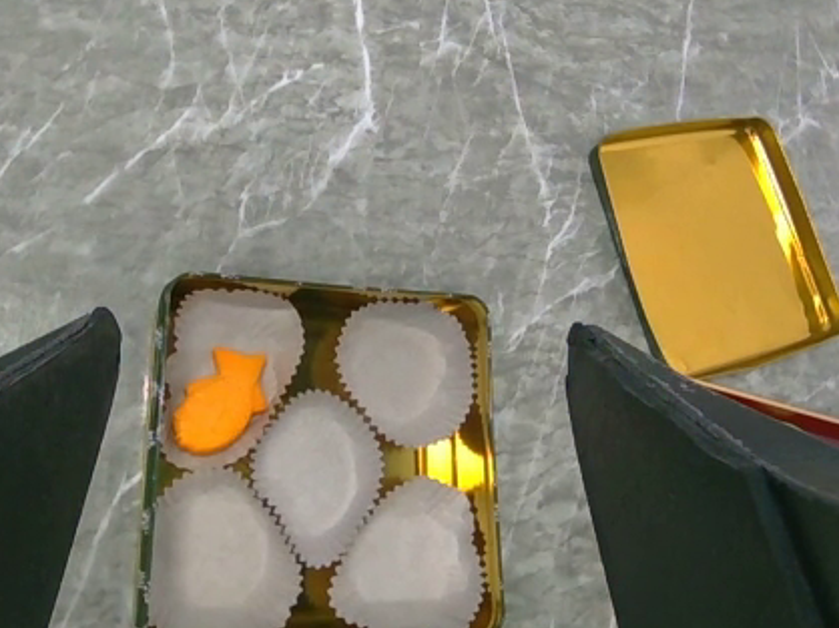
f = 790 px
Scanning sideways across the image, starting from which edge, left or right, would the orange fish-shaped cookie seen at (219, 404) turn up sooner?

Left.

Annotating this image, I draw a line starting at the orange fish-shaped cookie seen at (219, 404) and ending at the gripper. Does it head left or right?

Right.

